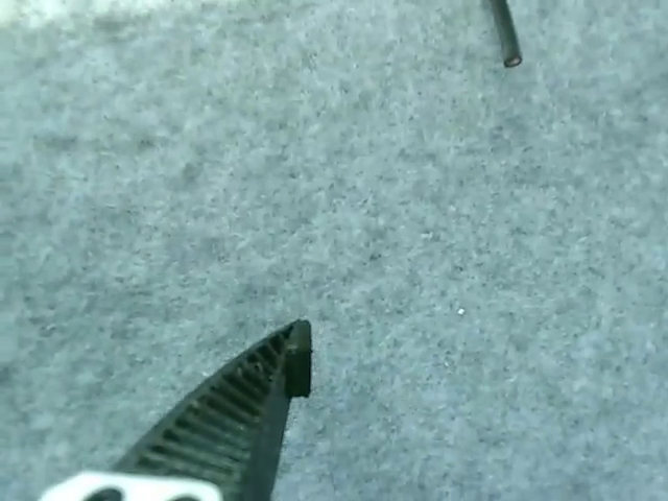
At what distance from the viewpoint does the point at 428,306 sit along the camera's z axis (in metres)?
0.153

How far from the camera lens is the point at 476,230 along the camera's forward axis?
0.525ft

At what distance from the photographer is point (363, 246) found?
15.6cm

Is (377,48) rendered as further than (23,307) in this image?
Yes

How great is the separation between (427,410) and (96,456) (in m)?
0.099

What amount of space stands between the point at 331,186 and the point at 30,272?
0.097 meters

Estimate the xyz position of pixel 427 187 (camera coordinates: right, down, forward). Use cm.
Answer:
(2.8, -2.2, 16.1)

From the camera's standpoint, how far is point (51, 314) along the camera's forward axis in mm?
143

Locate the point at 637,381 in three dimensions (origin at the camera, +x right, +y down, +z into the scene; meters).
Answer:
(0.096, 0.043, 0.155)

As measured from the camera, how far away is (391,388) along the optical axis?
14.8cm

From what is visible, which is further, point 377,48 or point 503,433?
point 377,48

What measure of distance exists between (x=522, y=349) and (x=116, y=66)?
0.165 m

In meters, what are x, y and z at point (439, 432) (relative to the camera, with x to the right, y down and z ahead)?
(0.029, 0.056, 0.146)

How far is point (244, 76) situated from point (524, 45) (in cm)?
10.3

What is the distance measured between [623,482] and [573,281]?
65 millimetres

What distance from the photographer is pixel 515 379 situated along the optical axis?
0.151m

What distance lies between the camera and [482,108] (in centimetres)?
16.9

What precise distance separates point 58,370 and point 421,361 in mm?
110

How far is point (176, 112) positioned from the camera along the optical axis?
158 mm

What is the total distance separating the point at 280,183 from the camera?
15.7 centimetres
